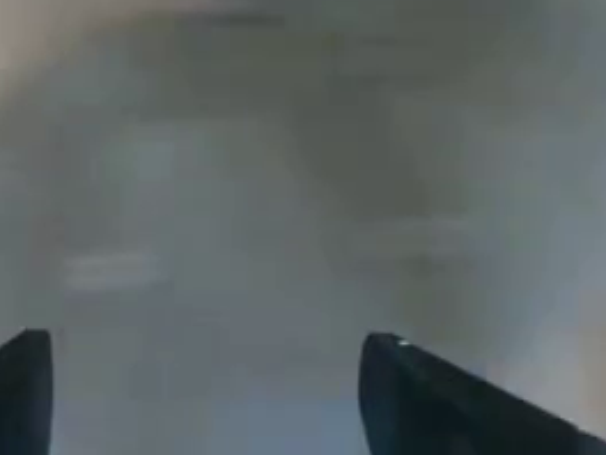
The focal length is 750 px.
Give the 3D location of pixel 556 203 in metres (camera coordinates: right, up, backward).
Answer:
(0.071, 0.007, -0.237)

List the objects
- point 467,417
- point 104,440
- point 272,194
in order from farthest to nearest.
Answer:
1. point 272,194
2. point 104,440
3. point 467,417

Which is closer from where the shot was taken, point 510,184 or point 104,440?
point 104,440

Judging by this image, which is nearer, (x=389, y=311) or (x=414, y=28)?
(x=389, y=311)

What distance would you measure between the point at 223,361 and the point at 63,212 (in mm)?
66

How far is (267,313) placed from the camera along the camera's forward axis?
0.713 ft

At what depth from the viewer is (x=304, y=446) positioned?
208 mm

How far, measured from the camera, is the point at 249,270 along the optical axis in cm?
22.0

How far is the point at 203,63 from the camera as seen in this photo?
23.6 cm

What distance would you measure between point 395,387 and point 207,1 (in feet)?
0.57

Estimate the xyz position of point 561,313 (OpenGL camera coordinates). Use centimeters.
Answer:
(7.0, -2.4, -22.8)

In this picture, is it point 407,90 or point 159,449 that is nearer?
point 159,449

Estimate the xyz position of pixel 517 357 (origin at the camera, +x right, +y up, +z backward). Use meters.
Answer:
(0.058, -0.036, -0.223)

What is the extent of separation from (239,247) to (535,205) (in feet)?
0.28

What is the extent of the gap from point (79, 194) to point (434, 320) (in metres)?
0.11

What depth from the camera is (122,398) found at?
20.5 cm

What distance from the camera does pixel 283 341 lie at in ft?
0.71

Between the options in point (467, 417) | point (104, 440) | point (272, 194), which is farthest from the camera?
point (272, 194)

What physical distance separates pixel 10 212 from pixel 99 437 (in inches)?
2.86

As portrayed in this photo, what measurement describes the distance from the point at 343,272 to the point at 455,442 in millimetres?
137

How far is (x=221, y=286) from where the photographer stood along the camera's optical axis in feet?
0.71

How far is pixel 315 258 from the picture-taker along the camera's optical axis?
0.22 metres

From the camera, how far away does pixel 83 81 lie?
0.23 m
